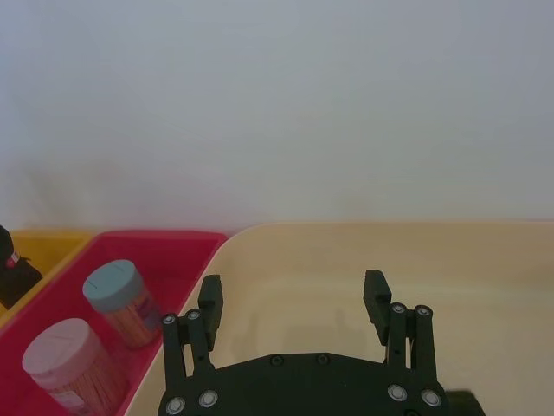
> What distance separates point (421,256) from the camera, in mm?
Estimated at 331 millimetres.
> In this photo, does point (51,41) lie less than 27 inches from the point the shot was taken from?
Yes
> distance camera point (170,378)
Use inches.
It's 4.7 inches away.
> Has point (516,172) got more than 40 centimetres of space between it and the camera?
No
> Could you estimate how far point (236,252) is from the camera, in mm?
The depth is 356 millimetres.
